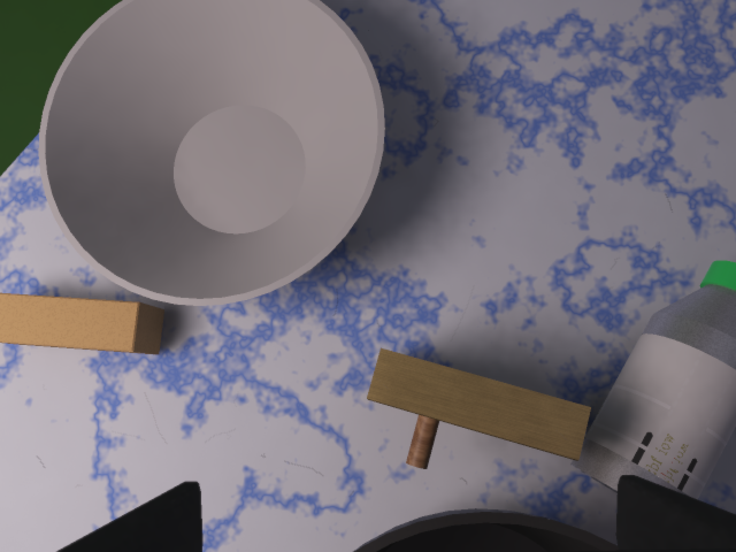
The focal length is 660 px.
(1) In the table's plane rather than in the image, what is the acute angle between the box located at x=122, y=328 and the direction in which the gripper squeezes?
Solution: ~5°
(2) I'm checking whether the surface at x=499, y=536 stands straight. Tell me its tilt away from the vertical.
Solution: ~90°
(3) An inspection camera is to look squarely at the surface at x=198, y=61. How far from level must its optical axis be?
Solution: ~38°
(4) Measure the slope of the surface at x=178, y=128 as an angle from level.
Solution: ~52°
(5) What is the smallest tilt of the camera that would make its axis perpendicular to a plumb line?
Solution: ~80°
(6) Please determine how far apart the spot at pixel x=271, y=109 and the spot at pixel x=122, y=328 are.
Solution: ~15.3 centimeters
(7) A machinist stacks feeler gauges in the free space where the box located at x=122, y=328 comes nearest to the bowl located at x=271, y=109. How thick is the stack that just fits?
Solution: ~2.0 centimeters
